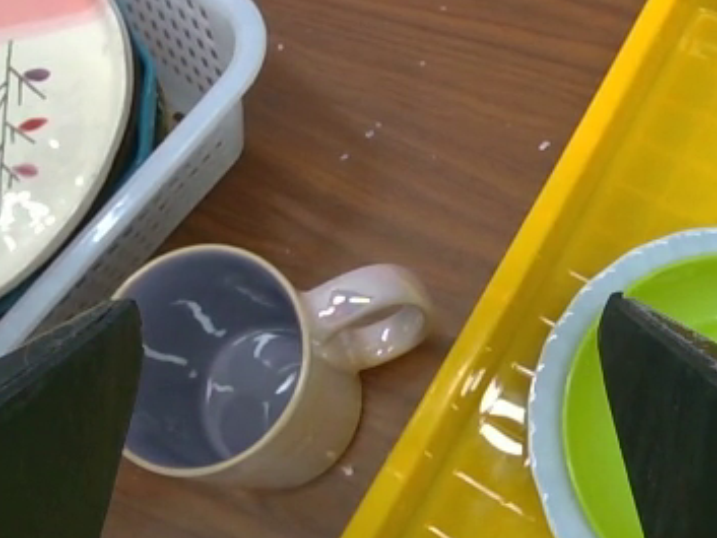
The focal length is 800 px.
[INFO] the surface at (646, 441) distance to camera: 12 centimetres
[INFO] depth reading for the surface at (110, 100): 35 centimetres
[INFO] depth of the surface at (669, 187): 40 centimetres
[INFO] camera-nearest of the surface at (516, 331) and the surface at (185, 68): The surface at (516, 331)
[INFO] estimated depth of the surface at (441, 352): 40 centimetres
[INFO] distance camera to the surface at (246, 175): 45 centimetres
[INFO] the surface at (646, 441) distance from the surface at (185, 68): 37 centimetres
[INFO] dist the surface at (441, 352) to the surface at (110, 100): 19 centimetres
